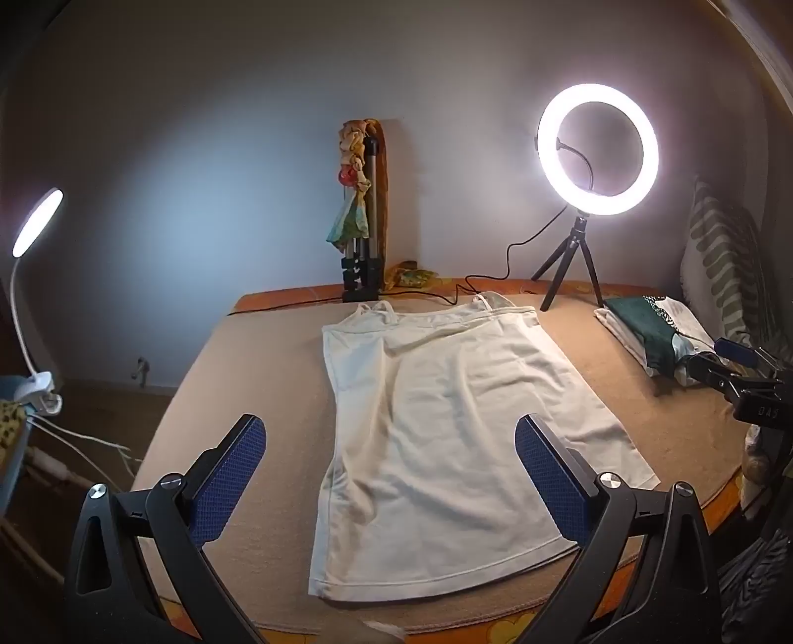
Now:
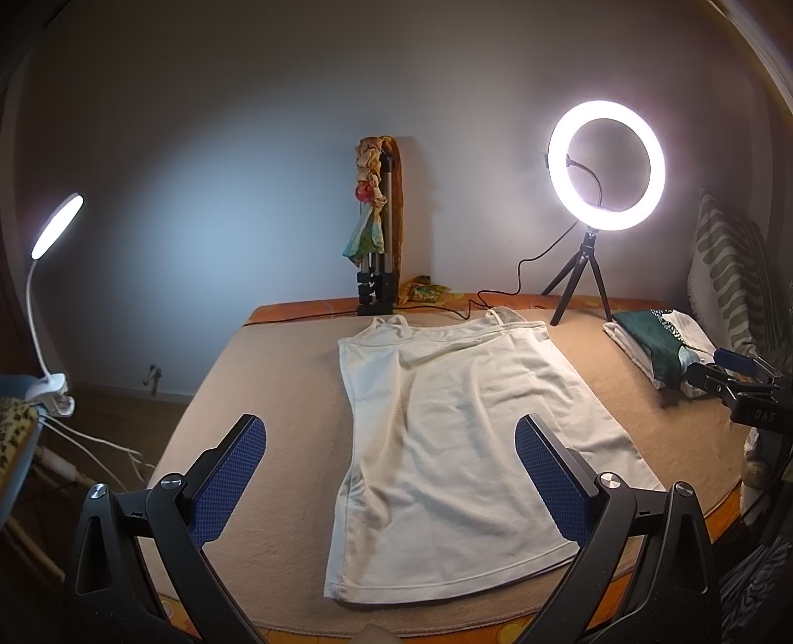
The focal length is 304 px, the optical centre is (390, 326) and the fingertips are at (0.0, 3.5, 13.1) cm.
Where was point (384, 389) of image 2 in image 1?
[369, 377]
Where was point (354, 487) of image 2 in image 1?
[337, 481]
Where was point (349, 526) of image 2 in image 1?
[333, 521]
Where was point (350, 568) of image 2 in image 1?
[335, 565]
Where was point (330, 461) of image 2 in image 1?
[315, 452]
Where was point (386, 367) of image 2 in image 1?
[371, 355]
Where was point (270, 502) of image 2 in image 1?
[254, 495]
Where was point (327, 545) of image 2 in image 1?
[311, 540]
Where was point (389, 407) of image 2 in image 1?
[373, 396]
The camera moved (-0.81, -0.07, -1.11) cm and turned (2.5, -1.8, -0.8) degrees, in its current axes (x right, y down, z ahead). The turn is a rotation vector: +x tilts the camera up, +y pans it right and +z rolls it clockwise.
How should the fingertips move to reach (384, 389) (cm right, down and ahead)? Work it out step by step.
In image 1: (369, 377)
Lens distortion: small
Corrected for the turn = (369, 377) rotated by (-2.5, 1.8, 0.8) degrees = (378, 390)
Parallax in x = 378 - 384 = -6 px, too small to triangulate
Estimated depth ≈ 35.6 cm
Right of the camera = (x - centre x) · depth / focal length = (384 - 390) · 35.6 / 304 = -0.7 cm
Down from the camera = (y - centre y) · depth / focal length = (389 - 326) · 35.6 / 304 = 7.4 cm
Offset = (right, down, depth) - fingertips = (-0.7, 7.4, 35.6) - (0.0, 3.5, 13.1) = (-0.7, 3.9, 22.5) cm
Between the fingers? no
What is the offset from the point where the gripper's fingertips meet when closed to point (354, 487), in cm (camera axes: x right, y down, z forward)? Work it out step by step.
In image 1: (337, 481)
Lens distortion: too large to triangulate
Estimated depth ≈ 24.1 cm
Right of the camera ≈ -3.1 cm
Down from the camera ≈ 14.2 cm
Offset = (right, down, depth) - fingertips = (-3.1, 14.2, 24.1) - (0.0, 3.5, 13.1) = (-3.1, 10.7, 11.0) cm
Between the fingers? no
